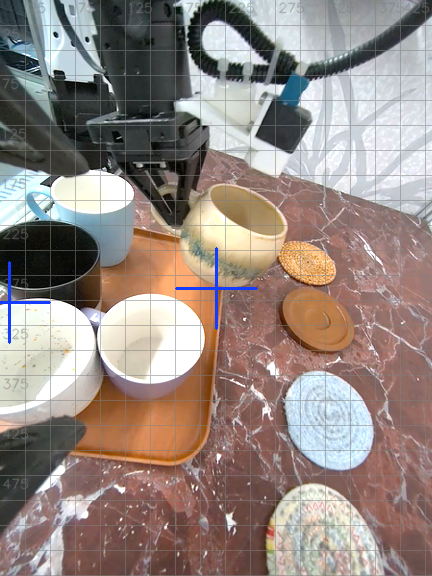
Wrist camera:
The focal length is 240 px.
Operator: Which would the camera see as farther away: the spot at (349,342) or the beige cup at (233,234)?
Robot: The spot at (349,342).
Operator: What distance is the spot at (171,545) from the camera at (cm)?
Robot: 20.3 cm.
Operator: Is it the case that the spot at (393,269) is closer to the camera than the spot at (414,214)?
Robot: Yes.
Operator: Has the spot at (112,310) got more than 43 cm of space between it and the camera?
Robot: No.
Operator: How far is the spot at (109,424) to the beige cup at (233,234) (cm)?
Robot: 21.8 cm.
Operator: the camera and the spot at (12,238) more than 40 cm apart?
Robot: No.
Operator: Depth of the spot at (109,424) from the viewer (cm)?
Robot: 24.0 cm.
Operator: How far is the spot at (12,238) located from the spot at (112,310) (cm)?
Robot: 11.8 cm.
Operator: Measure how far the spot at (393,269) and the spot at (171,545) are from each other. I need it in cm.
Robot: 54.9 cm.
